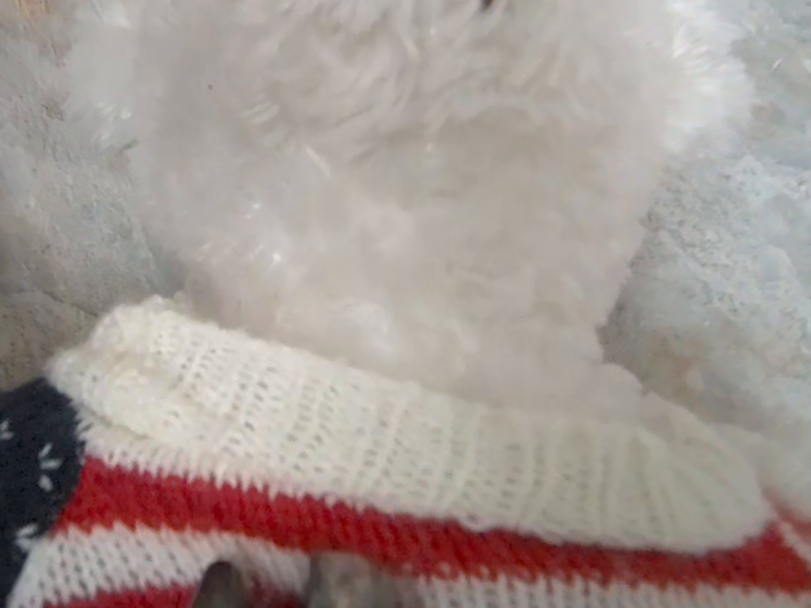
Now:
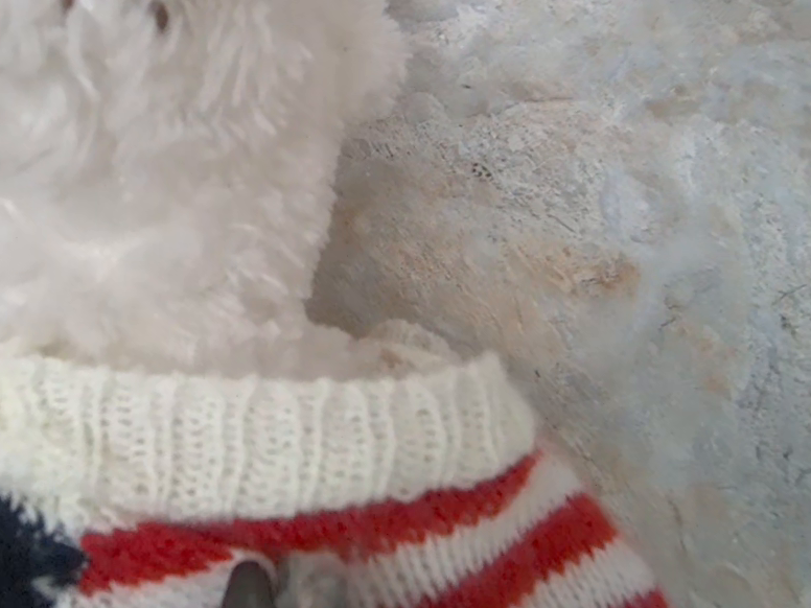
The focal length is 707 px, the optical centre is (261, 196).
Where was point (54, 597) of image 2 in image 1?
moved
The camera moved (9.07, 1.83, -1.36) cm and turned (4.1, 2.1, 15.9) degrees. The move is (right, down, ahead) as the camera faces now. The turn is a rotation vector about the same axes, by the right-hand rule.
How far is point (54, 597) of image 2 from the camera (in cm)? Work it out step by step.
Same point in image 1: it moved, so can't triangulate
Depth ~ 9.3 cm
